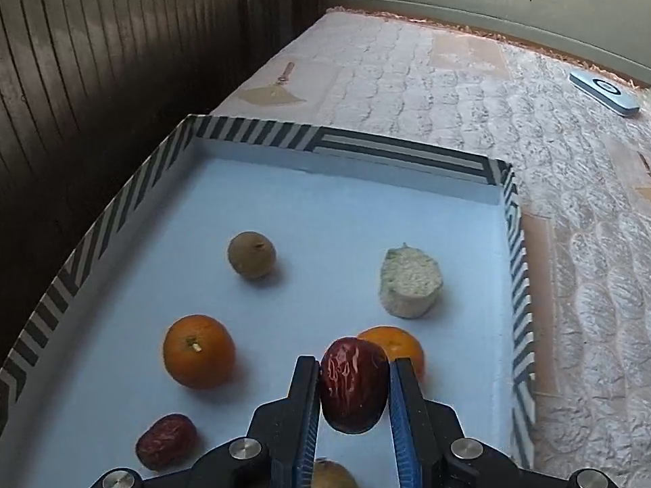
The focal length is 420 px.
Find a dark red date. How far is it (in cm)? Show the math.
Pixel: (355, 369)
Edges: (354, 337), (354, 433)
Span in pixels = 433 - 337 = 96 px
Actual span ≈ 2.8 cm
Distance from the camera = focal length × actual span / span in pixels = 420 × 2.8 / 96 = 12.2 cm
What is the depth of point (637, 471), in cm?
15.8
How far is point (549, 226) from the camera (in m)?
0.266
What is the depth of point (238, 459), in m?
0.075
